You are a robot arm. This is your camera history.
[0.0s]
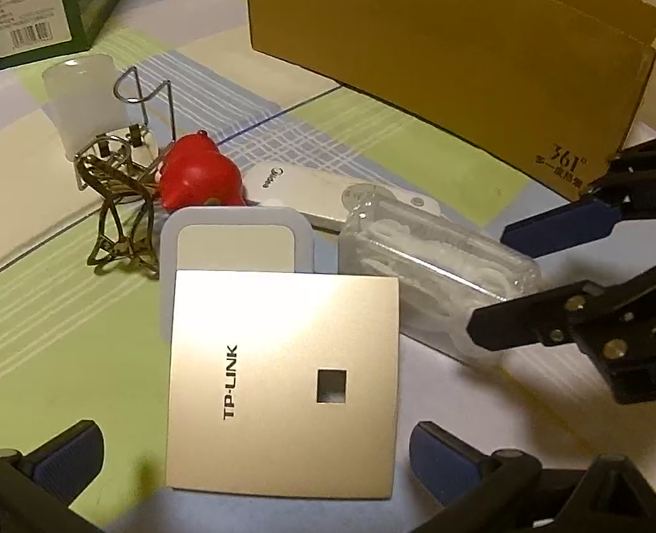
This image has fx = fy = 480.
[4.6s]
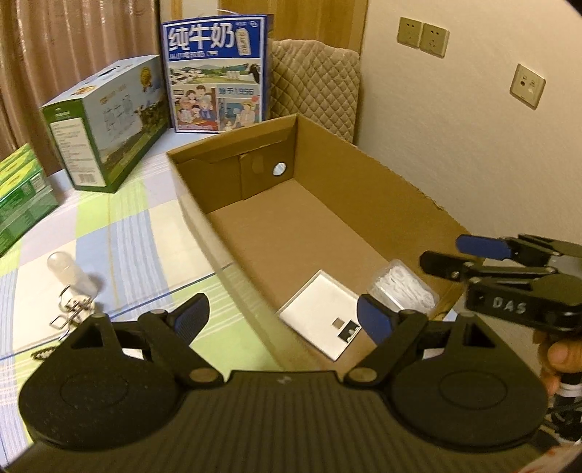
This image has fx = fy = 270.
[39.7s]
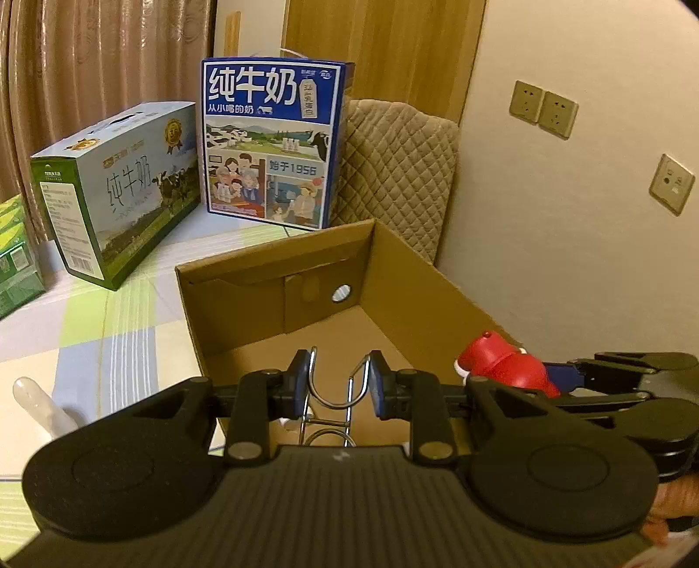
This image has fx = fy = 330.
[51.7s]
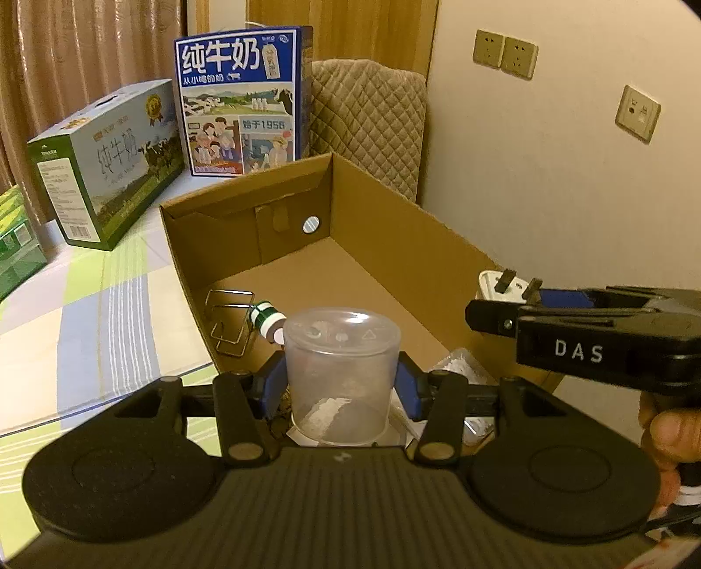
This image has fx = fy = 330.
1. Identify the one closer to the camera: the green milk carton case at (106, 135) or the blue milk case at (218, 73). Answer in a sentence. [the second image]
When the green milk carton case at (106, 135) and the blue milk case at (218, 73) are compared by distance to the camera, the closer is the green milk carton case.
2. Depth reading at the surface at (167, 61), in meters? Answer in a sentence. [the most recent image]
Seen from the camera, the surface at (167, 61) lies at a depth of 1.002 meters.
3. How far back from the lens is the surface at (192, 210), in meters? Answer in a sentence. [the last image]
From the look of it, the surface at (192, 210) is 0.312 meters from the camera.
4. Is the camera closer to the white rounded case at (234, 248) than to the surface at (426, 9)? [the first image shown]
Yep
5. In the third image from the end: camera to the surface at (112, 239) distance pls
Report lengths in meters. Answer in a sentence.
The camera sees the surface at (112, 239) at a depth of 0.378 meters.
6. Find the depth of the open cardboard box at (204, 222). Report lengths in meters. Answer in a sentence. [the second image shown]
Measured from the camera, the open cardboard box at (204, 222) is 0.244 meters away.
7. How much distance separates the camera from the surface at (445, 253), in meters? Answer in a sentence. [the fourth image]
From the look of it, the surface at (445, 253) is 0.291 meters from the camera.
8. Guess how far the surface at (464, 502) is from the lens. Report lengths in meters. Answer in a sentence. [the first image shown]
The surface at (464, 502) is at a depth of 0.076 meters.
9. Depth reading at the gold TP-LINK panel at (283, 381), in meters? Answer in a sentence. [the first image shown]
The gold TP-LINK panel at (283, 381) lies at roughly 0.176 meters from the camera.
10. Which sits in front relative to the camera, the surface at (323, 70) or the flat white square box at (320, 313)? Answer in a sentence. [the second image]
Weighing the surface at (323, 70) against the flat white square box at (320, 313) for camera distance, the nearer is the flat white square box at (320, 313).
